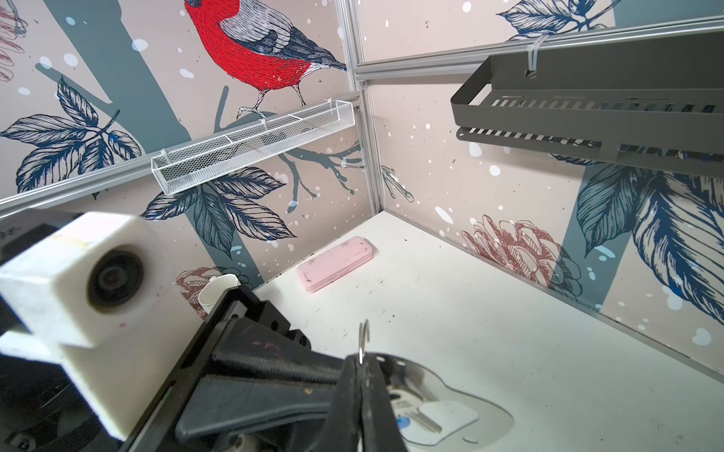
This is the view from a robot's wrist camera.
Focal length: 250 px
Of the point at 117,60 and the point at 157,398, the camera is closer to the point at 157,398.
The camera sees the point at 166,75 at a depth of 50 cm.
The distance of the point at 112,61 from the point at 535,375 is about 89 cm.
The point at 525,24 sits 41 cm from the camera.
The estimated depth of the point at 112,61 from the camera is 46 cm.
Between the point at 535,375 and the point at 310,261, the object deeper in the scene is the point at 310,261.
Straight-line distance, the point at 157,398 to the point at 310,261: 59 cm.
